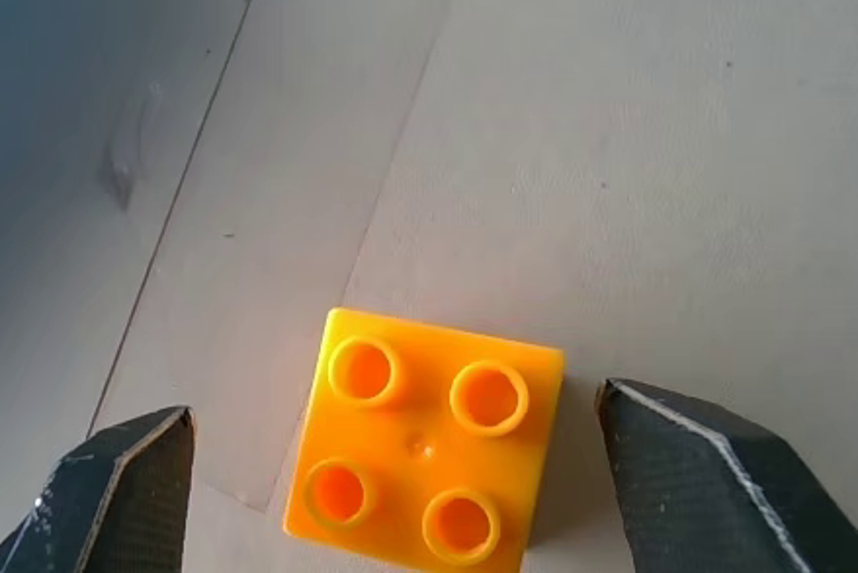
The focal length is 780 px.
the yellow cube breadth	3 cm
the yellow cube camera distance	9 cm
